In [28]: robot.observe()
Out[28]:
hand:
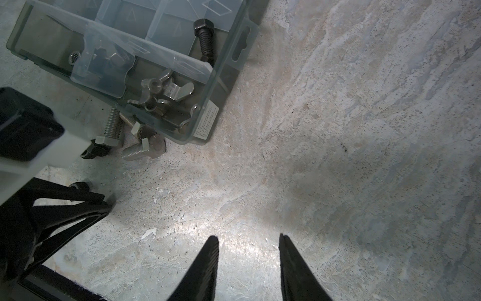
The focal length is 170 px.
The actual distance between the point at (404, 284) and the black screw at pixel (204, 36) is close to 29 cm.
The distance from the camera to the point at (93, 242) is 21 cm.
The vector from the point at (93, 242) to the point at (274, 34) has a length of 32 cm.
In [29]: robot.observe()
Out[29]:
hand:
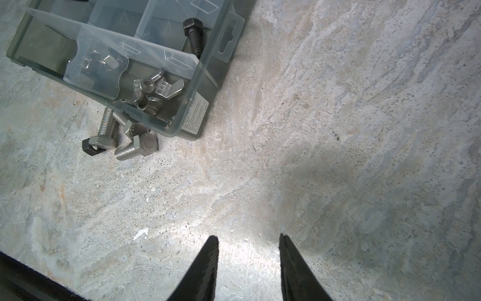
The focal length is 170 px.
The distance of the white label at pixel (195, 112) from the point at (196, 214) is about 10 cm.
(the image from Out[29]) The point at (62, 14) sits 21 cm from the camera.
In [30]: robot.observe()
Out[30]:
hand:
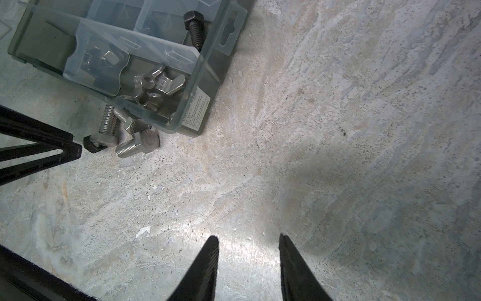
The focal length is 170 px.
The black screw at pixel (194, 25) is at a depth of 19 cm.
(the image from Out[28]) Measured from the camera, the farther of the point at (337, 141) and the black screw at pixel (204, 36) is the black screw at pixel (204, 36).
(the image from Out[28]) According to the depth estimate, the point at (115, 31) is 17 cm from the camera.
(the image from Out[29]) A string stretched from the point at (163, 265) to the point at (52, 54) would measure 35 cm.
